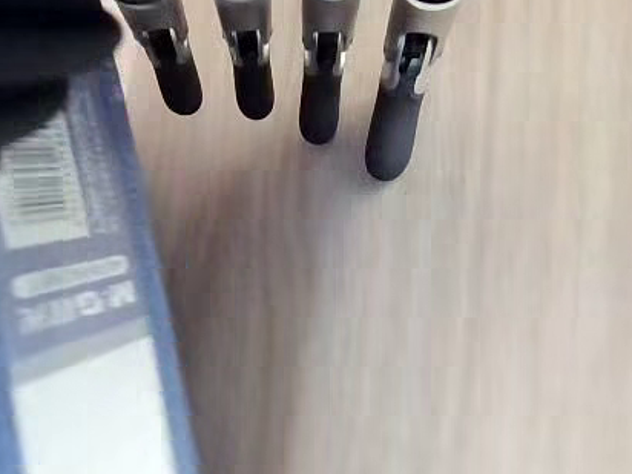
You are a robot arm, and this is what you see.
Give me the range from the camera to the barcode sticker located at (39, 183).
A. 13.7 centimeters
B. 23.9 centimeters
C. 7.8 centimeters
C
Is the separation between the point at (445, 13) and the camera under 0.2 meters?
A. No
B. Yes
B
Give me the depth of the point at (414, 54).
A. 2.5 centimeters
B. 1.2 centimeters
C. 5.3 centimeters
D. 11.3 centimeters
D
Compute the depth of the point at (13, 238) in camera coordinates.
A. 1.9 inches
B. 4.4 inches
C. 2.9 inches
C
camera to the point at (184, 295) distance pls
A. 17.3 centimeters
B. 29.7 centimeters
A
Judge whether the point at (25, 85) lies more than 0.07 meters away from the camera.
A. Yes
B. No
B
